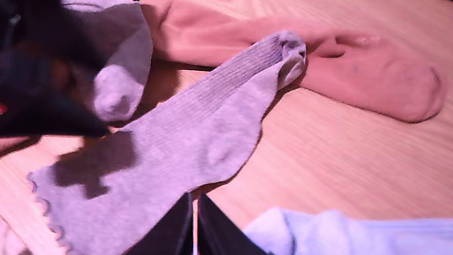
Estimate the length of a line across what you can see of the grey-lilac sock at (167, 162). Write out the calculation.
Physical span ≈ 18.5 cm
Edge pixels: (52, 230), (271, 102)
Apparent span = √((271 - 52)² + (230 - 102)²) = 254 px
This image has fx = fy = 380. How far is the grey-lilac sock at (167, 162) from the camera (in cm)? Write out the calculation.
Depth = focal length · physical span / apparent span = 380 · 18.5 / 254 = 27.7 cm
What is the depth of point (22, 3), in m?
0.223
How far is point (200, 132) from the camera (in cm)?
30.0
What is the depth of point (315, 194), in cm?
28.0
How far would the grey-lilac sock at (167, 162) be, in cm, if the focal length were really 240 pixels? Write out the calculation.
Depth = focal length · physical span / apparent span = 240 · 18.5 / 254 = 17.5 cm
